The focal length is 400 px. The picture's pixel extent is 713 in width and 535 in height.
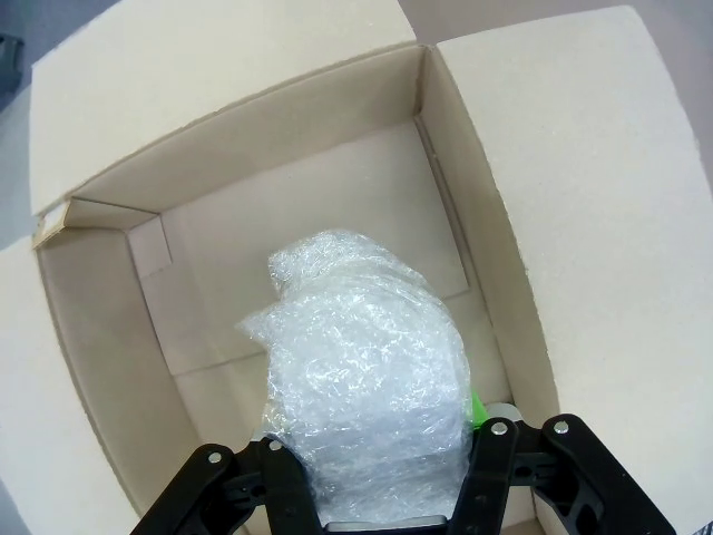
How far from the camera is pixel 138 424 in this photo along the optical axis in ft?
0.77

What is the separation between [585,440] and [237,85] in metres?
0.20

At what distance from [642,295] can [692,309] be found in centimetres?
3.7

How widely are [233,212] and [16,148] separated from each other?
0.994 ft

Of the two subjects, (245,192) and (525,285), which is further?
(245,192)

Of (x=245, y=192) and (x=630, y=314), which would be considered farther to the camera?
(x=245, y=192)

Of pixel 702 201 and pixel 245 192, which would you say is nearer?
pixel 702 201

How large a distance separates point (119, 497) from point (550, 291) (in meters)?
0.27

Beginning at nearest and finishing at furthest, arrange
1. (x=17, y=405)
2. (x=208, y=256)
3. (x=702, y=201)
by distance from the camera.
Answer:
1. (x=702, y=201)
2. (x=17, y=405)
3. (x=208, y=256)

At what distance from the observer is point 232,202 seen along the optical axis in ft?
0.92

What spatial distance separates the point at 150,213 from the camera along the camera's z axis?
27.5 centimetres

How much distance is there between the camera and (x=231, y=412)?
0.29 m

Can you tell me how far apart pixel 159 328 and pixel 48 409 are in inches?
4.61

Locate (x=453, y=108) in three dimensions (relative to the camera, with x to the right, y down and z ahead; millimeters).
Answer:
(47, -79, 180)

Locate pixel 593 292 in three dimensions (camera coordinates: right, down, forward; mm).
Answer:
(109, 9, 163)

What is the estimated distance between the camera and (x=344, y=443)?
101 millimetres

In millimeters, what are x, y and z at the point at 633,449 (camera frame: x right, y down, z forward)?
(149, 95, 165)

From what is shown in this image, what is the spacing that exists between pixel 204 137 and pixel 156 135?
0.086 feet

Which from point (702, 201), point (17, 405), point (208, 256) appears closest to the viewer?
point (702, 201)

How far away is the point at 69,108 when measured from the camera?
7.24 inches

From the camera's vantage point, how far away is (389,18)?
16.5 centimetres

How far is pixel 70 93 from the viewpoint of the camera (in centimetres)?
18.4

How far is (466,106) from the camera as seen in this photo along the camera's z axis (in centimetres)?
16.4
